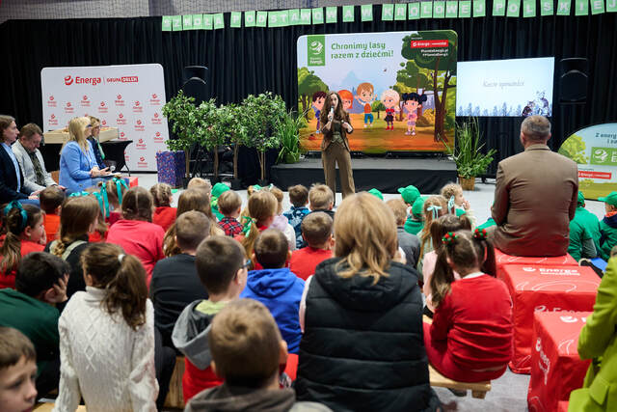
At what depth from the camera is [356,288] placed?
167 cm

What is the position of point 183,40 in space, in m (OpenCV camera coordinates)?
(-2.33, -3.09, 10.23)

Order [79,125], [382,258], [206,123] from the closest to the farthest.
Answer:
[382,258] < [79,125] < [206,123]

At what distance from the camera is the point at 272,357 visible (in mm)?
1209

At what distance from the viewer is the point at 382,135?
355 inches

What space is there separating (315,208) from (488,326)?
188 centimetres

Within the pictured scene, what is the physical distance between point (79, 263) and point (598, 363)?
215 centimetres

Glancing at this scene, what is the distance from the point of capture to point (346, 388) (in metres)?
1.69

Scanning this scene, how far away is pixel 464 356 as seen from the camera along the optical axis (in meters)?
2.18

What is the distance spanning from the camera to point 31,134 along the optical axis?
15.6 feet

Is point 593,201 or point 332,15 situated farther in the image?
point 332,15

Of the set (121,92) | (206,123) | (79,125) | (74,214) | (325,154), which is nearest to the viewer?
(74,214)

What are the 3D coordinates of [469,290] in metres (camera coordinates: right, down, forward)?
(0.63, 0.33, 2.17)

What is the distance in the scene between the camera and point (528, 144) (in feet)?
11.2

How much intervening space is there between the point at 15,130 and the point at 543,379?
422 centimetres

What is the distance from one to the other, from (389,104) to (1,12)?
27.3 feet

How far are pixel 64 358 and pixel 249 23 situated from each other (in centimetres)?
859

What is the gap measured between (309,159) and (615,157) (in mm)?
4351

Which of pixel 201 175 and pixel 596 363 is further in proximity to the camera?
pixel 201 175

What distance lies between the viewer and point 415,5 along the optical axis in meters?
8.95

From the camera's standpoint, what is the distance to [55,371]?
7.48ft

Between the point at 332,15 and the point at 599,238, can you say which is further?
the point at 332,15

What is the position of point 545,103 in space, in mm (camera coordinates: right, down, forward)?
(3505, -1513, 8125)
